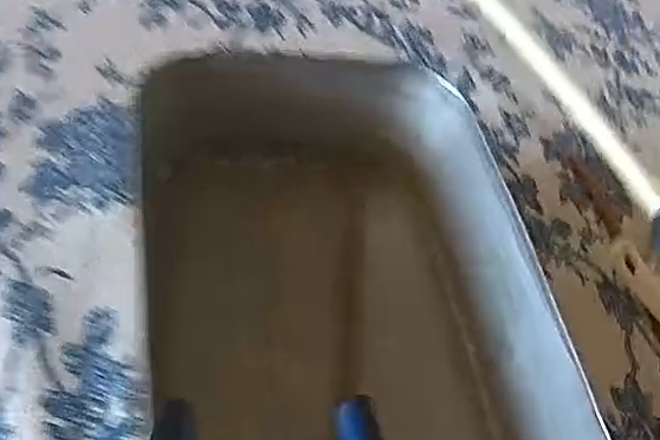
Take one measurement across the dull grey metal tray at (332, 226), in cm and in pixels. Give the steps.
Physical size ~ 13.2 cm
Opposite edges: (151, 385), (573, 347)
Size in pixels = sqrt((573 - 151)**2 + (385 - 347)**2) = 424 px
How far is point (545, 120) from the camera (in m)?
0.358
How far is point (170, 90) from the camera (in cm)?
25.7
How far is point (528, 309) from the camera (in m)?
0.220
